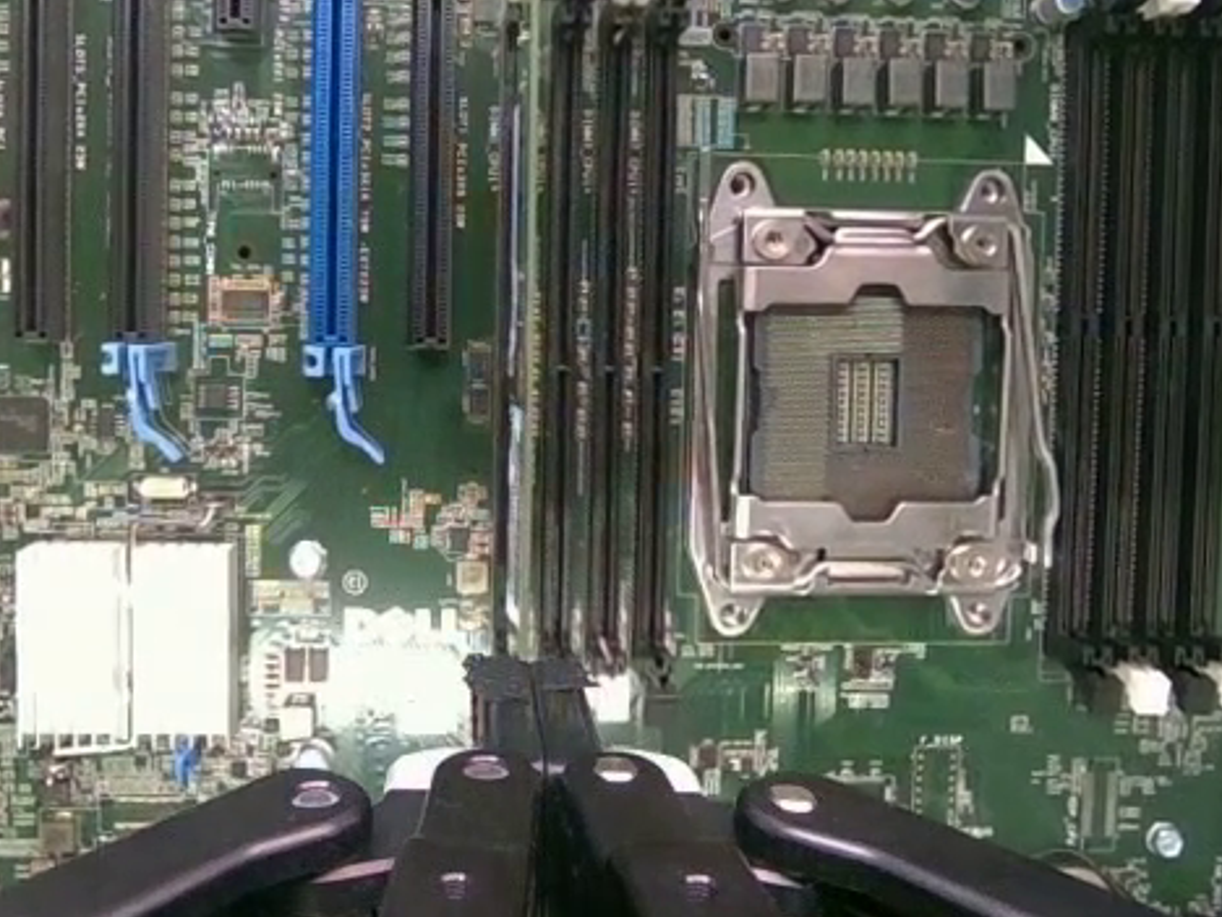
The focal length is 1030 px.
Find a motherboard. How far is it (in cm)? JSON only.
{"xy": [630, 202], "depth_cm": 22.4}
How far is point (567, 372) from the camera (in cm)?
22.4
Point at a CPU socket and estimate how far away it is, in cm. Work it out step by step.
Pixel: (868, 416)
Endpoints: (873, 212), (873, 594)
Size in pixels = 594 - 212 = 382 px
Physical size: about 8.4 cm
Distance from the camera = focal length * physical size / size in pixels = 1030 * 8.4 / 382 = 22.6 cm
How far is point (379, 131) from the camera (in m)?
0.223
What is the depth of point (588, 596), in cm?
22.6
